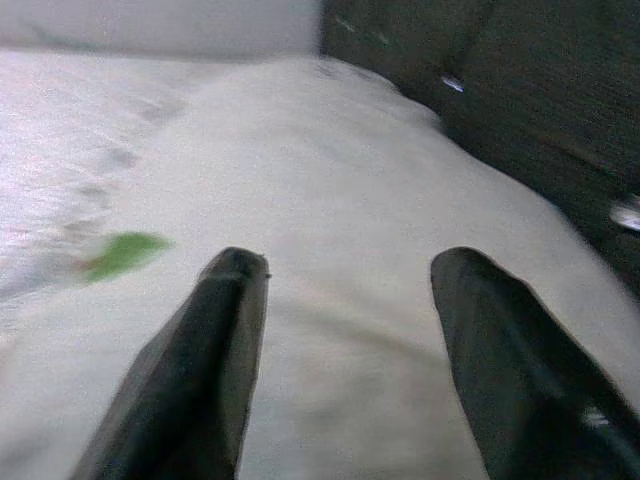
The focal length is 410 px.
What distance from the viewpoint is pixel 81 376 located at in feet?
0.52

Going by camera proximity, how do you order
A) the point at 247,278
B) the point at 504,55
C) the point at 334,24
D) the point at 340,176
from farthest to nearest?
the point at 334,24, the point at 504,55, the point at 340,176, the point at 247,278

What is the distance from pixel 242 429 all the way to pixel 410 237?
137mm

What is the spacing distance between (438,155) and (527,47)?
5.11 inches

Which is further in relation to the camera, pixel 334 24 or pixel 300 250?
pixel 334 24

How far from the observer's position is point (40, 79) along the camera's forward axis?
0.94m

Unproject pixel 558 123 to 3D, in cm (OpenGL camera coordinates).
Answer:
(16.5, 7.8, -28.3)

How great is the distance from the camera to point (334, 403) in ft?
0.50

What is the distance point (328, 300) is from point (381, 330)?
2.5 cm

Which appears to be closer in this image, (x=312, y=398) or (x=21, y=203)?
(x=312, y=398)

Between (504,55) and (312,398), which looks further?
(504,55)

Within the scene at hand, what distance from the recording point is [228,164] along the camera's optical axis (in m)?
0.26

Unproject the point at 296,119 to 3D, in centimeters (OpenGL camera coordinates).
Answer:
(-1.8, 8.7, -30.5)

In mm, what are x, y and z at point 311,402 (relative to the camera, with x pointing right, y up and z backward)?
(-4, -63, -154)

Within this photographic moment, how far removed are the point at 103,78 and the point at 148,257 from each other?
0.99 meters

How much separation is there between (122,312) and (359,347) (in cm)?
10.3

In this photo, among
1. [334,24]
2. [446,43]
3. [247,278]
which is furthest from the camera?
[334,24]

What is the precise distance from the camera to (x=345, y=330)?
16.3cm

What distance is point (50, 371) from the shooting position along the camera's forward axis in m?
0.15

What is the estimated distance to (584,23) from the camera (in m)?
0.26

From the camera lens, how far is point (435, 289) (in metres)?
0.10

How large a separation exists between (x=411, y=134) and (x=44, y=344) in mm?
245

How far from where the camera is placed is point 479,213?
0.22 metres
